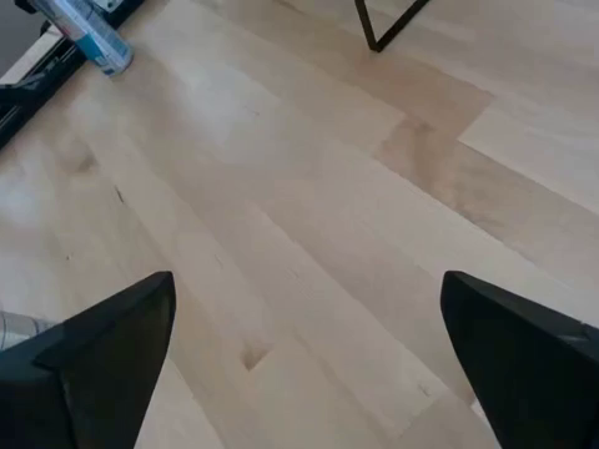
The spot at <472, 247> has a depth from the camera of 28.1 cm.
How much farther the spot at <489, 26> is than the spot at <558, 198> from the camera: 7.5 cm.
The distance from the camera to the spot at <487, 87> is 32.5 cm.
The estimated depth of the spot at <295, 363> from the camera is 29.2 cm.
Weighing the spot at <553, 59> against the spot at <231, 122> for camera distance, the nearer is the spot at <553, 59>.
